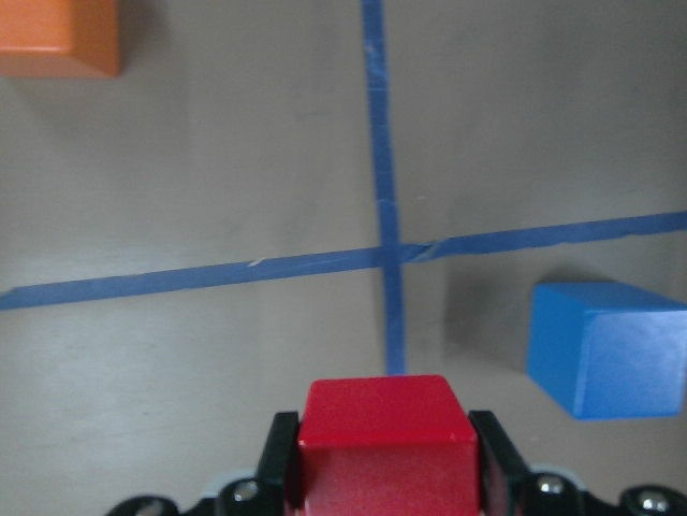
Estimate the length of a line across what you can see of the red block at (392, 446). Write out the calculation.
Actual size ≈ 4.8 cm
Edges: (298, 446), (477, 446)
Size in the image = 477 - 298 = 179 px
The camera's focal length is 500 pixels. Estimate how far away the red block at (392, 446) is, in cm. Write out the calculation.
Distance from the camera = focal length × actual size / size in the image = 500 × 4.8 / 179 = 13.4 cm
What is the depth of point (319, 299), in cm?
24.3
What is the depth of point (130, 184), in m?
0.23
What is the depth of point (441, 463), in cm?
13.6
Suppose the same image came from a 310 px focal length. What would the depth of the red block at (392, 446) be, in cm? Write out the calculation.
Distance from the camera = focal length × actual size / size in the image = 310 × 4.8 / 179 = 8.3 cm
